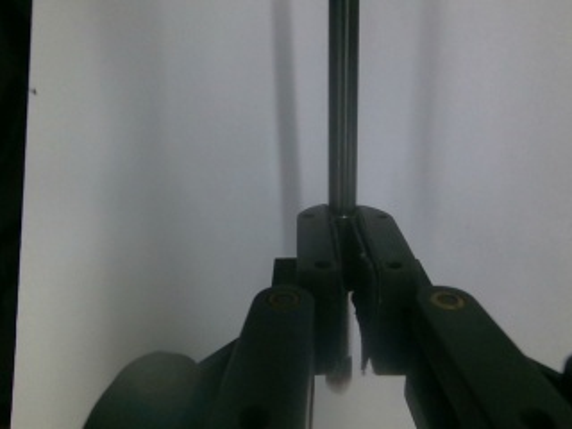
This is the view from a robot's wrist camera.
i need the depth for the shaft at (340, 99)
around 8.6 cm
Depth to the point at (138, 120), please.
around 15.9 cm
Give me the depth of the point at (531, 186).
around 15.0 cm
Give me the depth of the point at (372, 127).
around 15.4 cm
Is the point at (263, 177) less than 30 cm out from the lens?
yes
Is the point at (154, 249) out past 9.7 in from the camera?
no
